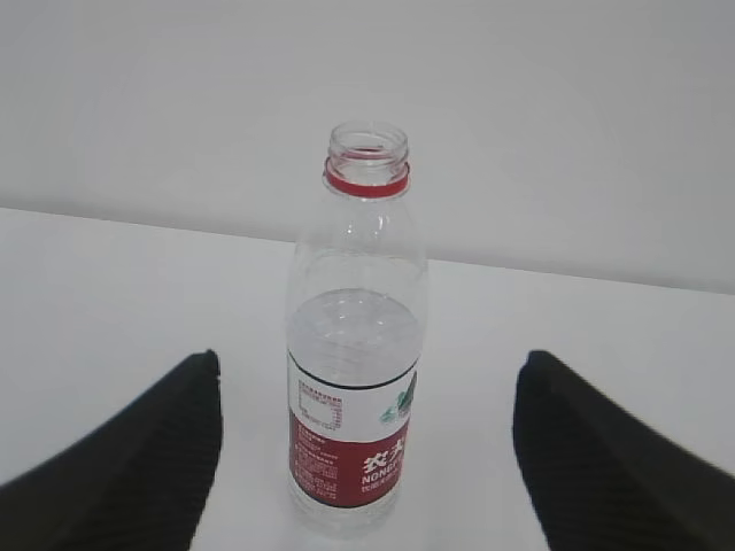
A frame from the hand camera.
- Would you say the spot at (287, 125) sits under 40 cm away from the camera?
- no
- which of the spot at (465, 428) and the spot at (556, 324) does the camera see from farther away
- the spot at (556, 324)
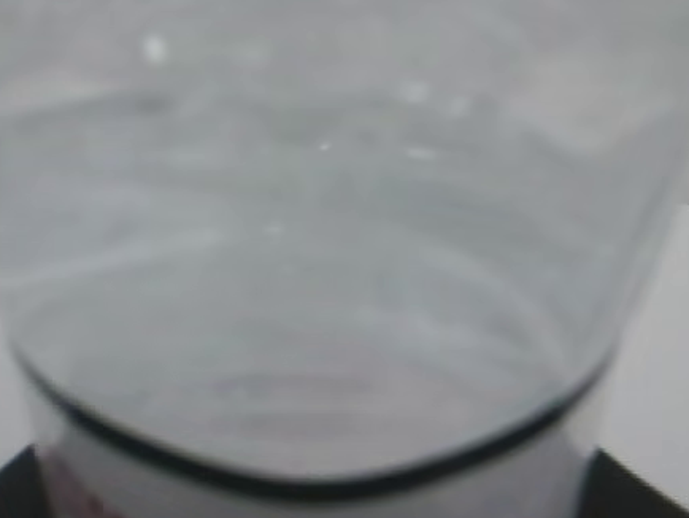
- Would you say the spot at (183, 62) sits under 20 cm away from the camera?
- no
